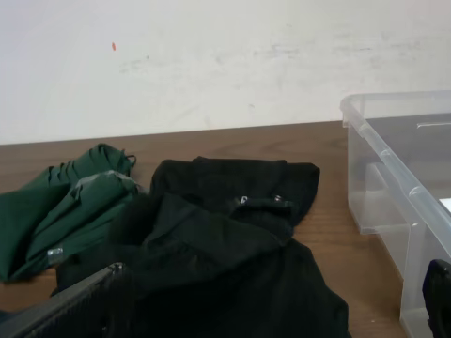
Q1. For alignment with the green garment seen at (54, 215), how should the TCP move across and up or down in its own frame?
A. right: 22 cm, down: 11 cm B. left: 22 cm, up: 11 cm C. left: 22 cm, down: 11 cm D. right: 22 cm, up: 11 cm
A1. C

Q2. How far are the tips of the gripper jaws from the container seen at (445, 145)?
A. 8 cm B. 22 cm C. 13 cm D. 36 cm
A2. D

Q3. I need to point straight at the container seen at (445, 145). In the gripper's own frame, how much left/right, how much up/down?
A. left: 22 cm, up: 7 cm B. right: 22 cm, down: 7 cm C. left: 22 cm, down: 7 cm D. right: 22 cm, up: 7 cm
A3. B

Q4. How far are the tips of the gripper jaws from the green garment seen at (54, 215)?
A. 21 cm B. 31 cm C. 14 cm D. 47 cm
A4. B

